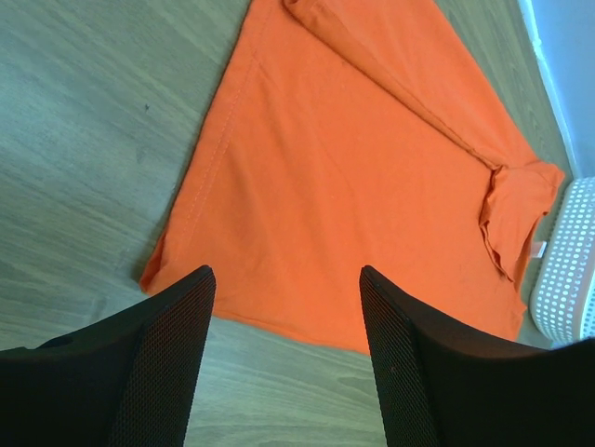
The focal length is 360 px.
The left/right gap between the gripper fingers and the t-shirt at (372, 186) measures 7.2 cm right.
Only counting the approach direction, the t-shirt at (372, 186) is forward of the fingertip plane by 15.7 cm.
